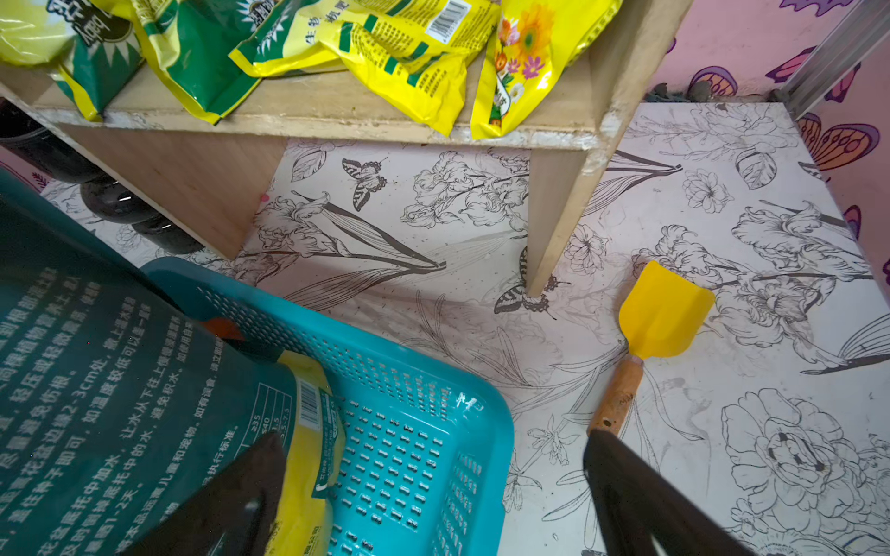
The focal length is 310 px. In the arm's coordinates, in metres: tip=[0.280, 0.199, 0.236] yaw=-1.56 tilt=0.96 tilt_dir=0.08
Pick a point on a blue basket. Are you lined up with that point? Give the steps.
Blue basket: at (418, 491)
Where the gripper would land if it went straight down: (460, 452)
Error right in the image ≈ -0.038 m
Error up in the image ≈ -0.030 m
Image right, in the arm's axes = (cos(yaw), sin(yaw)) = (cos(-1.56), sin(-1.56)) = (0.011, -1.000)
Image up, in the arm's axes = (-sin(yaw), cos(yaw)) = (1.000, 0.011)
Move = error right × image right + error up × image up = -0.038 × (0.011, -1.000) + (-0.030) × (1.000, 0.011) = (-0.030, 0.038) m
New position = tip + move = (0.280, 0.199) + (-0.030, 0.038) = (0.250, 0.237) m
Distance to move = √((-0.030)² + 0.038²) = 0.048 m
Lined up (within 0.02 m)? 0.048 ≥ 0.02, so no
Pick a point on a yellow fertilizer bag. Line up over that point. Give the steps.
Yellow fertilizer bag: at (545, 33)
Where the gripper would land if it went straight down: (460, 452)
Error right in the image ≈ 0.050 m
Error up in the image ≈ 0.155 m
Image right, in the arm's axes = (cos(yaw), sin(yaw)) = (cos(-1.56), sin(-1.56)) = (0.011, -1.000)
Image up, in the arm's axes = (-sin(yaw), cos(yaw)) = (1.000, 0.011)
Move = error right × image right + error up × image up = 0.050 × (0.011, -1.000) + 0.155 × (1.000, 0.011) = (0.156, -0.048) m
New position = tip + move = (0.280, 0.199) + (0.156, -0.048) = (0.436, 0.151) m
Distance to move = √(0.156² + (-0.048)²) = 0.163 m
Lined up before the move (within 0.02 m)? 0.163 ≥ 0.02, so no
